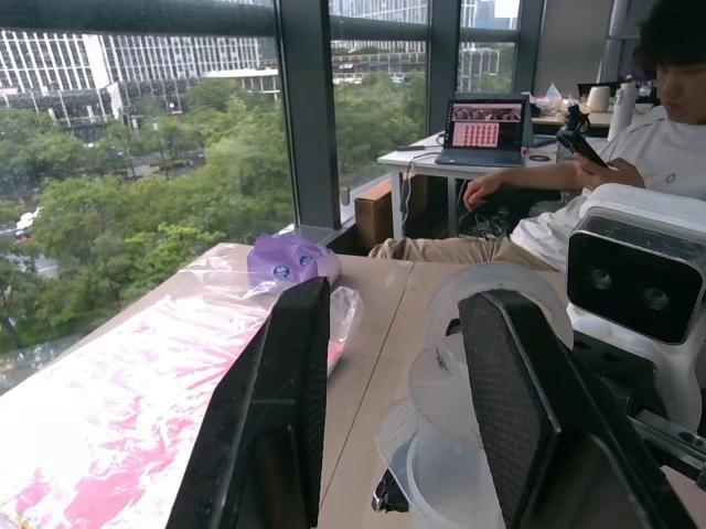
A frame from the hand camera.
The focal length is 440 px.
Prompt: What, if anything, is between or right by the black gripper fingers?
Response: Translucent white plastic containers or lids

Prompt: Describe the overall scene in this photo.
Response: Two black gripper fingers reach over a light-coloured table in a room with large windows, with a pink and white plastic-wrapped item and a purple package on the left. On the right, a person in a white top sits looking at a phone, near a white device with a dark front panel. Green trees and large buildings can be seen outside.

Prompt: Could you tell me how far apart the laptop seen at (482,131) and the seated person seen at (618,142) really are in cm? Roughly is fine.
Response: 58 cm

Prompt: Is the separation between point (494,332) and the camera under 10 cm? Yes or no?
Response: Yes

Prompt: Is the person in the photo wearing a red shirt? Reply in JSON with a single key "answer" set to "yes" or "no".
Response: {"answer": "no"}

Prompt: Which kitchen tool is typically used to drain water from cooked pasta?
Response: A colander

